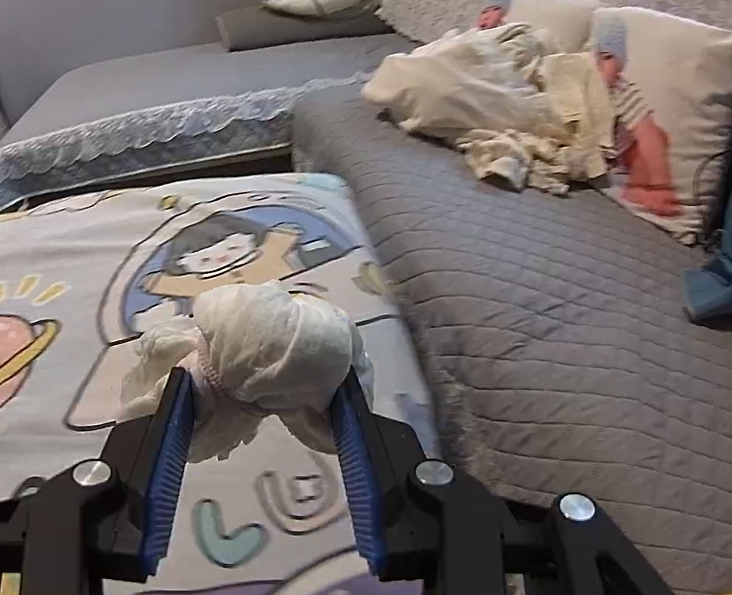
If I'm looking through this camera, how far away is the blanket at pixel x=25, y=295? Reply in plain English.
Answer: The distance from the camera to the blanket at pixel x=25, y=295 is 39.3 cm.
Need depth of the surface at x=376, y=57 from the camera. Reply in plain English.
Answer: The depth of the surface at x=376, y=57 is 151.0 cm.
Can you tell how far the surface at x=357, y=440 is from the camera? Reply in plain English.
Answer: The surface at x=357, y=440 appears at a camera distance of 9.6 cm.
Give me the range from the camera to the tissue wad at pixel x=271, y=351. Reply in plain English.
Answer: Along the camera's viewing axis, the tissue wad at pixel x=271, y=351 is 10.3 cm out.
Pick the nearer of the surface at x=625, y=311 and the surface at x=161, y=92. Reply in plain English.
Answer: Comparing how far the surface at x=625, y=311 and the surface at x=161, y=92 are from the camera, the nearer is the surface at x=625, y=311.
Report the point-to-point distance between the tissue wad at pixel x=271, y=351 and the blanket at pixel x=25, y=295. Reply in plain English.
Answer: Between the tissue wad at pixel x=271, y=351 and the blanket at pixel x=25, y=295, the distance is 42.1 cm.
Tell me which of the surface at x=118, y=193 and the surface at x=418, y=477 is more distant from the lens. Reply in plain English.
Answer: Of the surface at x=118, y=193 and the surface at x=418, y=477, the more distant from the viewpoint is the surface at x=118, y=193.
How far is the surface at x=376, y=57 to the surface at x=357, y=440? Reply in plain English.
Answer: The segment joining the surface at x=376, y=57 and the surface at x=357, y=440 has a length of 163.6 cm.
